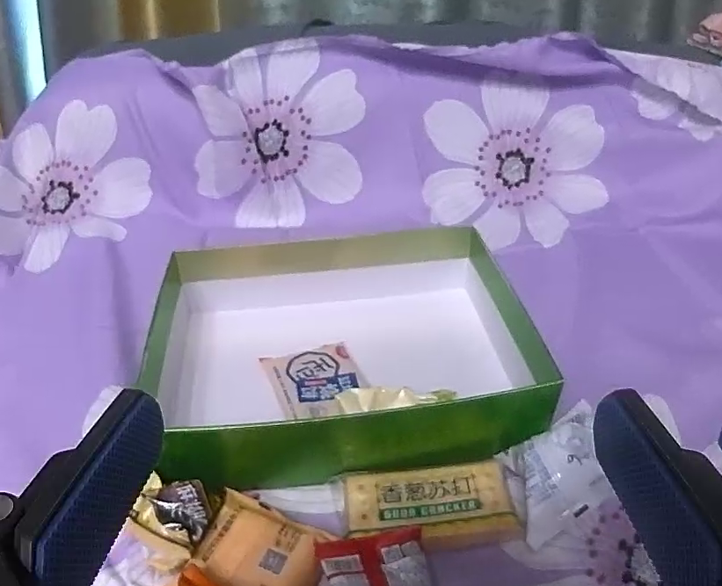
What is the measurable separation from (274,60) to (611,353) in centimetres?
49.3

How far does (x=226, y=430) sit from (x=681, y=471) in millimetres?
262

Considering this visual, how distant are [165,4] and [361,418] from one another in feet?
2.98

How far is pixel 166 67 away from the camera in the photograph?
580 millimetres

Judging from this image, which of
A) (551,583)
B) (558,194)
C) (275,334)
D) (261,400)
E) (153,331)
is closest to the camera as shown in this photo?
(551,583)

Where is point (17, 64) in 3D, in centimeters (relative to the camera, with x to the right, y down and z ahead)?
(-70.6, -44.1, 86.6)

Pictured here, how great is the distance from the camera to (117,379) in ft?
1.33

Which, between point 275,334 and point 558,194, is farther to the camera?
point 558,194

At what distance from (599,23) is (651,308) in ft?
2.76

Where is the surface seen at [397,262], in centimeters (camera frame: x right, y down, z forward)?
(3.3, -2.7, 48.4)

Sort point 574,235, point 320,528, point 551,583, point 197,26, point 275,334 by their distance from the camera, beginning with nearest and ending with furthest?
point 551,583, point 320,528, point 275,334, point 574,235, point 197,26

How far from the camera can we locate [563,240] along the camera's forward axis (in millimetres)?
568

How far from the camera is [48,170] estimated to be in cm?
60.9

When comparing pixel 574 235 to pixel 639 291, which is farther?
pixel 574 235

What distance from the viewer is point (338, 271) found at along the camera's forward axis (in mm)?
480

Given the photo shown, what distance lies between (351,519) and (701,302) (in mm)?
397

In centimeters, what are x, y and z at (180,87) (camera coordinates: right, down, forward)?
(-21.9, -24.2, 59.2)

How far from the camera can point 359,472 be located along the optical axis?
1.104 feet

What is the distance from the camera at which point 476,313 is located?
1.582 feet

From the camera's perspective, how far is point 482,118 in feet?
2.05

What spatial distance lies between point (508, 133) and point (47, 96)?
617mm

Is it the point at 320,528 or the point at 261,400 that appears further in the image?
the point at 261,400

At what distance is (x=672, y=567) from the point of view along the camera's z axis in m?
0.07
